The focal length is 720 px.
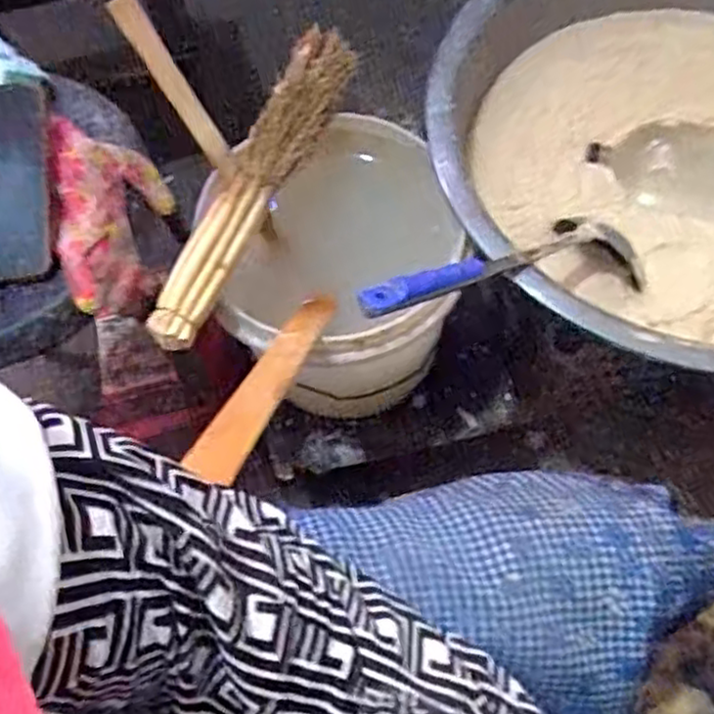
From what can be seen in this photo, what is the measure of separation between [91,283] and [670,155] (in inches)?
22.88

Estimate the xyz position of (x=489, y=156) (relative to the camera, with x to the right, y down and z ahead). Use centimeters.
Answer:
(14.1, -21.4, 76.3)

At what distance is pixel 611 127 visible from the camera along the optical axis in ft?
2.50

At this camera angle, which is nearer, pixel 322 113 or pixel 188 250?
pixel 188 250

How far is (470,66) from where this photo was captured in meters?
0.72

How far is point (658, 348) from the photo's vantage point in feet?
1.93

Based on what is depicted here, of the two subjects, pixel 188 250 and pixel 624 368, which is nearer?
pixel 188 250

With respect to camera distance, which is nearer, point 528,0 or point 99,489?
point 99,489

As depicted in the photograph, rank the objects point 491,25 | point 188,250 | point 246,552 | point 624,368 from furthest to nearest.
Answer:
1. point 624,368
2. point 491,25
3. point 188,250
4. point 246,552

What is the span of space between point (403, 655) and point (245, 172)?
481 millimetres

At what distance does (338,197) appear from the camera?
0.70 m

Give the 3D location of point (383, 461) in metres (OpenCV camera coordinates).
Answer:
(0.031, 0.122, 0.837)

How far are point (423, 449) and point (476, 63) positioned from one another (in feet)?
1.39

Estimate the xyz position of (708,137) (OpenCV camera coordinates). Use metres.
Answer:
(0.368, -0.230, 0.749)

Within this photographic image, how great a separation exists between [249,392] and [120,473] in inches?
9.73

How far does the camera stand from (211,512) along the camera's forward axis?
262mm

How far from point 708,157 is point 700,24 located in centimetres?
21.3

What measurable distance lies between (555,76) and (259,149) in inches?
14.30

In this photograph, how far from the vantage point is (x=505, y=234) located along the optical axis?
0.70 meters

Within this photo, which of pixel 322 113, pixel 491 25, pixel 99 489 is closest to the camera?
pixel 99 489

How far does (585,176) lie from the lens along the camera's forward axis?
743 millimetres

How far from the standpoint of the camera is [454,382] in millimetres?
834

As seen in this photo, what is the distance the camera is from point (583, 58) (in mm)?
810
